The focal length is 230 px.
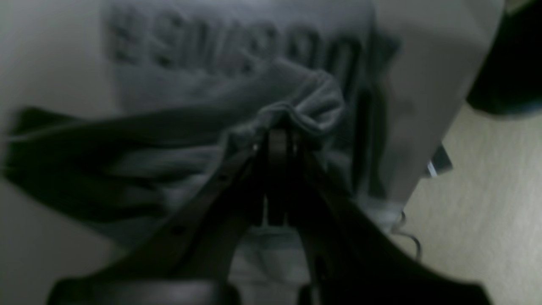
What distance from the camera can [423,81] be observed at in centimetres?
16.7

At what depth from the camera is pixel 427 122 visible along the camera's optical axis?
6.44 inches

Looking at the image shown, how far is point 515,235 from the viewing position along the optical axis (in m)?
0.828

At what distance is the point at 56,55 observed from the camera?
21.2cm

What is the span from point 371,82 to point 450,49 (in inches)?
2.78

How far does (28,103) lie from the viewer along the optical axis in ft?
0.703

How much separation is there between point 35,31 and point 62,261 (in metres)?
0.220

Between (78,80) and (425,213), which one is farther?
(425,213)

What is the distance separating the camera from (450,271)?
2.814ft

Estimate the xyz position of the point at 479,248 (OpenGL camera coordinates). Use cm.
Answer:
(75.8, -34.8, -84.4)

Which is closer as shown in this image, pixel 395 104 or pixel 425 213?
pixel 395 104

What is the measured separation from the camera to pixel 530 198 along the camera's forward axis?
82.2 cm

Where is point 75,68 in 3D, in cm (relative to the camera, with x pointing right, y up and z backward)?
(-18.3, 7.9, -20.8)

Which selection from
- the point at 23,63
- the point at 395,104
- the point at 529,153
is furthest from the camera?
the point at 529,153

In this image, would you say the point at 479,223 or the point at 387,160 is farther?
the point at 479,223

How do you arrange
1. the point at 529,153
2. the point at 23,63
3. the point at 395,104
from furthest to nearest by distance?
the point at 529,153
the point at 23,63
the point at 395,104

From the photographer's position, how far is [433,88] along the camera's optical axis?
16.7 centimetres

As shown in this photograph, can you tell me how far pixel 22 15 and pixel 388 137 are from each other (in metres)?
0.361

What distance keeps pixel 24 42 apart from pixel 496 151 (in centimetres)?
123.8

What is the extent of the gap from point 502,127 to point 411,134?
1.016 m

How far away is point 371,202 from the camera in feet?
0.520

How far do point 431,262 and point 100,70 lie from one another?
1.113m

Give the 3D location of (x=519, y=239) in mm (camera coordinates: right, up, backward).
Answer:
(896, -311, -826)
